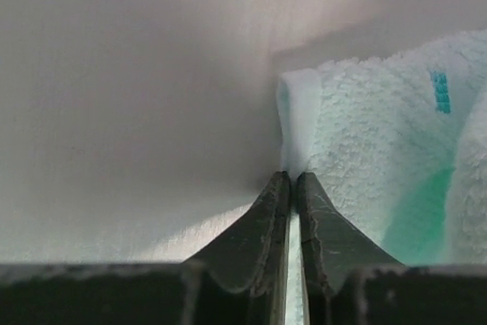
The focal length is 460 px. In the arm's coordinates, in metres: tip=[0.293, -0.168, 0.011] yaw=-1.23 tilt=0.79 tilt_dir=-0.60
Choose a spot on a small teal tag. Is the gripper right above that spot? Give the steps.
Small teal tag: pixel (441, 90)
Where the gripper would land: (287, 178)
Error right in the image ≈ 0.062 m
Error up in the image ≈ 0.019 m
Image right, in the arm's axes = (cos(yaw), sin(yaw)) = (cos(-1.23), sin(-1.23)) = (0.334, -0.942)
Image up, in the arm's axes = (-sin(yaw), cos(yaw)) = (0.942, 0.334)
Move = error right · image right + error up · image up = 0.062 · (0.334, -0.942) + 0.019 · (0.942, 0.334) = (0.039, -0.052) m
Goal = tip + move = (0.293, -0.168) + (0.039, -0.052) = (0.332, -0.220) m
Length of the move = √(0.039² + (-0.052)²) = 0.065 m
Lined up (within 0.02 m)? 0.065 ≥ 0.02, so no
